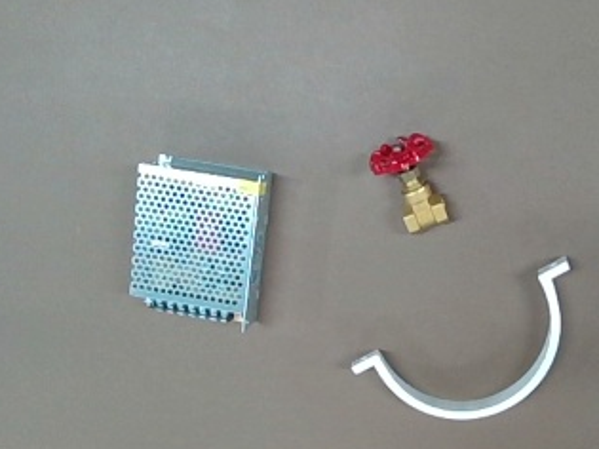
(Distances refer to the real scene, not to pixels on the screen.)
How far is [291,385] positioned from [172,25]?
31.6cm

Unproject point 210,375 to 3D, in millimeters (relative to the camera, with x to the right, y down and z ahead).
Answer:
(-78, 135, 668)

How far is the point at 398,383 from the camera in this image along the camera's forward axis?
2.008 ft

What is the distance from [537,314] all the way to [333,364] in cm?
18.1

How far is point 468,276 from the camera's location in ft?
1.978

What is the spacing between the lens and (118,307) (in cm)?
67.9

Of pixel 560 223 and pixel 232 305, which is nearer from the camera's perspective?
pixel 560 223

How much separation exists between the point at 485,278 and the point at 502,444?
0.488 feet

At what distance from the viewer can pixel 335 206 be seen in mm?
623

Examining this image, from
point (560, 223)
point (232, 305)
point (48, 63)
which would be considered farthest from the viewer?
point (48, 63)

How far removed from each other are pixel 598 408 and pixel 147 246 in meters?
0.402

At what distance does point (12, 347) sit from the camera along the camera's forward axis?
0.708m

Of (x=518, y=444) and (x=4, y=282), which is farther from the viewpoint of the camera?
(x=4, y=282)

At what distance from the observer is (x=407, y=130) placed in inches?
23.67

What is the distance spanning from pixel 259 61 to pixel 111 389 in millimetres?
320

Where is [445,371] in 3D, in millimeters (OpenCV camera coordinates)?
(126, 127, 617)

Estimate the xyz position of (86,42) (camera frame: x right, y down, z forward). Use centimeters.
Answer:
(-17.0, -14.7, 65.6)

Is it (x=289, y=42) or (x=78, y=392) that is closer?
(x=289, y=42)

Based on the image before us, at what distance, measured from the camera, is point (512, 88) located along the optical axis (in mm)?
578

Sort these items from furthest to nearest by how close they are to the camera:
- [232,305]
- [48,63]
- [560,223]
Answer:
[48,63], [232,305], [560,223]

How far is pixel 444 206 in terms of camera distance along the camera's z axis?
579 millimetres

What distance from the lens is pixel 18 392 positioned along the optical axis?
713 millimetres
